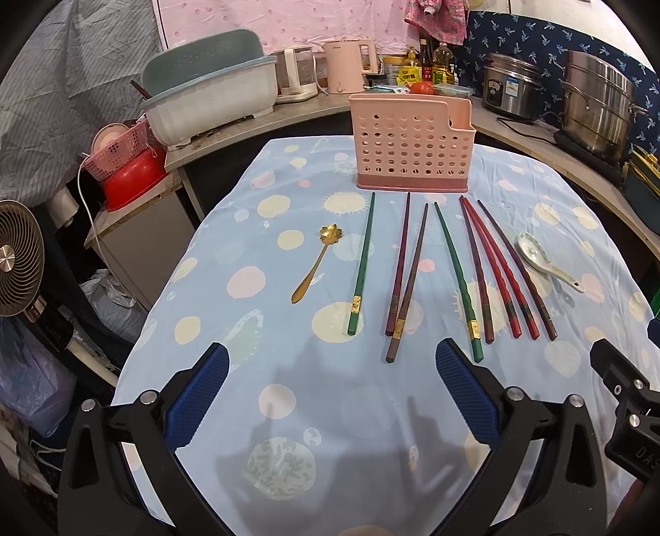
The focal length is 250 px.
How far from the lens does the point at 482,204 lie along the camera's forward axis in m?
0.331

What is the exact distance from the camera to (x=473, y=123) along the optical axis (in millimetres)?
577

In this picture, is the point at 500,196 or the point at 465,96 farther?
the point at 465,96

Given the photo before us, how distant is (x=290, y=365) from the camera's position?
204 millimetres

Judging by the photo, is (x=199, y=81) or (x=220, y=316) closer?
(x=220, y=316)

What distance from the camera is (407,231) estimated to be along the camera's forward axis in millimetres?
309

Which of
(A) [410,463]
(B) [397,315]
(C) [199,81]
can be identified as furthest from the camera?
(C) [199,81]

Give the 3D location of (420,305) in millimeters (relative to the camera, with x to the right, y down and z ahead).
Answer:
(86, 36, 234)

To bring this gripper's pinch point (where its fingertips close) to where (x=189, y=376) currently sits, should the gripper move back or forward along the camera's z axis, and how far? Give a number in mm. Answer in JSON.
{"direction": "back", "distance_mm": 53}

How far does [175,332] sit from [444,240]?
332 mm

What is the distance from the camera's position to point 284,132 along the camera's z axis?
2.045 feet

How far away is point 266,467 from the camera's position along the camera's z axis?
5.60 inches

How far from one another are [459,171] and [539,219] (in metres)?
0.154

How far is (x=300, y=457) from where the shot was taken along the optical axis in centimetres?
14.8

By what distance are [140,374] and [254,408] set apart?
0.143 metres

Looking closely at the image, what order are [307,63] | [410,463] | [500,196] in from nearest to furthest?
[410,463]
[500,196]
[307,63]

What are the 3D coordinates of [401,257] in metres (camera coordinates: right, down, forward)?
(0.079, -0.011, 0.278)

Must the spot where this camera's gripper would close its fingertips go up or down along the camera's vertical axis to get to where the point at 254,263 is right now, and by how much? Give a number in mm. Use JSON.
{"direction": "up", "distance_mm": 41}

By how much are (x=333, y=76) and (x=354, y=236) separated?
83.0 cm

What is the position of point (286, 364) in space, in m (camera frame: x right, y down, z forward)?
(-0.038, 0.082, 0.205)

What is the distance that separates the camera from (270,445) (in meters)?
0.155

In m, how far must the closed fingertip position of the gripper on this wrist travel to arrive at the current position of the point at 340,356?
0.086

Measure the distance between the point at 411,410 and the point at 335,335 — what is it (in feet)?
0.309

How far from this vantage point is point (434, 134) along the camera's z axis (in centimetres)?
30.3

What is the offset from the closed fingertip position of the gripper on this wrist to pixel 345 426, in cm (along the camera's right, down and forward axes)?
(1.2, 8.3, 3.3)

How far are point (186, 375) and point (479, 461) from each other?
202mm
